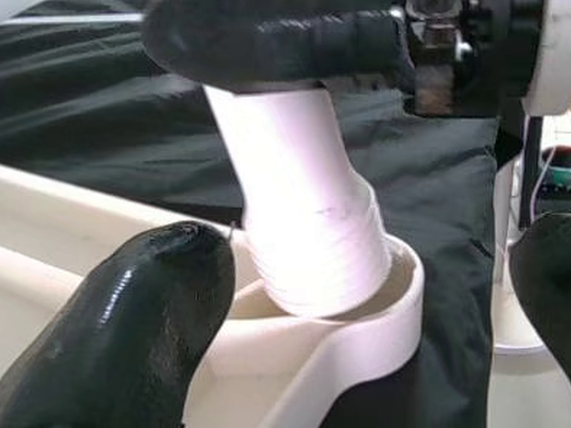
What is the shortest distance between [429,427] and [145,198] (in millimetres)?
234

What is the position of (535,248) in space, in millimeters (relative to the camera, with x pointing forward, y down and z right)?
(93, 6, 41)

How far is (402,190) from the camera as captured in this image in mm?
355

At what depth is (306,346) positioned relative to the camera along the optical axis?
0.228m

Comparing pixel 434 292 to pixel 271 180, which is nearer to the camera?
pixel 271 180

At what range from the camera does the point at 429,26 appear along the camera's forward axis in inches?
5.18

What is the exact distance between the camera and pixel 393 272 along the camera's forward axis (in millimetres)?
247

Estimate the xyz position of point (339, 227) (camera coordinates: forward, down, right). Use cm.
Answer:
(20.6, 0.4, 2.0)

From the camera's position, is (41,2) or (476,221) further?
(41,2)

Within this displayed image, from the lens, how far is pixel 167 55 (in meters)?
0.167

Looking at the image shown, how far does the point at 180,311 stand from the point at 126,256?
10 millimetres

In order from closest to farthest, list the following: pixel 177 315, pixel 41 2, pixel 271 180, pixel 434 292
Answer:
pixel 177 315, pixel 271 180, pixel 434 292, pixel 41 2

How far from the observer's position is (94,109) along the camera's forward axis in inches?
20.32

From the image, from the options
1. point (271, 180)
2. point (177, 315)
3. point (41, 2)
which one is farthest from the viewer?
point (41, 2)

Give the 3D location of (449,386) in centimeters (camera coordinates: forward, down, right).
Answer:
(23.6, 7.0, 6.8)

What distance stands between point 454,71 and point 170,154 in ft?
1.043

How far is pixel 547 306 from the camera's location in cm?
9.0

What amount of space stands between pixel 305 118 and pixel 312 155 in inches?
0.56

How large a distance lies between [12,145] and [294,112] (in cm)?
37.6

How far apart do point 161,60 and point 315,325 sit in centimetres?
11.3

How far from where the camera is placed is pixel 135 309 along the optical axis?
0.236 ft

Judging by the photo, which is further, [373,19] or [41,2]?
[41,2]

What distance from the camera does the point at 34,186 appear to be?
0.355 metres
